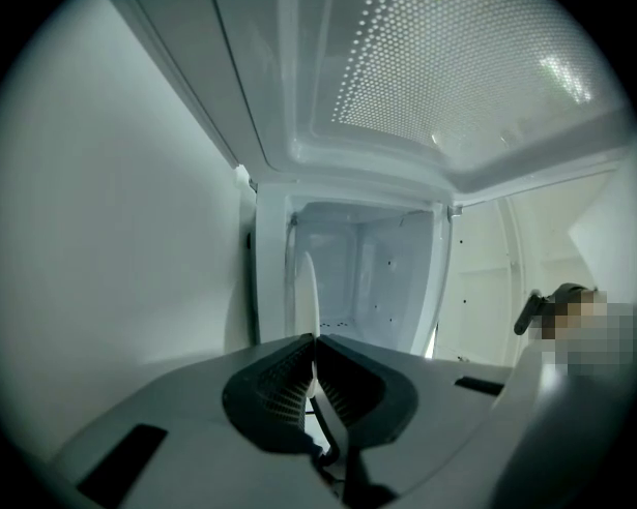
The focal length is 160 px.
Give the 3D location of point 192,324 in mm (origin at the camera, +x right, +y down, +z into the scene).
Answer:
(-79, 44, 76)

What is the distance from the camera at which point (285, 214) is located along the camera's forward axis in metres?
0.147

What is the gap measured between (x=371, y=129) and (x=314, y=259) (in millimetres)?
346

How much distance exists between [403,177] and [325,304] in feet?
1.235

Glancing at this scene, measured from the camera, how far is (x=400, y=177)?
0.108 meters

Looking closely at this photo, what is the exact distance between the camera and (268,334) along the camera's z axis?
15.6cm

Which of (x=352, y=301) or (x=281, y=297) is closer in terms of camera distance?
(x=281, y=297)

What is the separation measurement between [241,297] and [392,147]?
7.75 inches

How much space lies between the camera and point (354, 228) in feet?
1.325

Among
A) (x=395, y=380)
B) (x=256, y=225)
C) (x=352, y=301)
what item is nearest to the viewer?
(x=395, y=380)

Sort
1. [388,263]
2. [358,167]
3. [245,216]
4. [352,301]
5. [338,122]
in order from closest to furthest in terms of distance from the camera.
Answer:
[338,122] < [358,167] < [245,216] < [388,263] < [352,301]

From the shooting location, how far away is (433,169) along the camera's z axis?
0.101m

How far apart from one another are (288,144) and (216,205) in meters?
0.072

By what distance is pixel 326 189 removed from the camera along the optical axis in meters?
0.142

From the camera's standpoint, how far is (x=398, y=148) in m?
0.088

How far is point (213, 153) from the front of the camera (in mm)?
89

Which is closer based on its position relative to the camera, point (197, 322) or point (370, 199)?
point (197, 322)

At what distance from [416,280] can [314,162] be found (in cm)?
19.4

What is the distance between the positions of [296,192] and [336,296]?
0.338m

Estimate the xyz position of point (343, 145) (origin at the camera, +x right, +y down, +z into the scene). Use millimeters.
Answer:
(17, -72, 90)

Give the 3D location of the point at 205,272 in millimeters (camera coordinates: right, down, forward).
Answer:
(-80, 13, 95)

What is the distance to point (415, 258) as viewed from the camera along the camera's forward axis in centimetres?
19.7
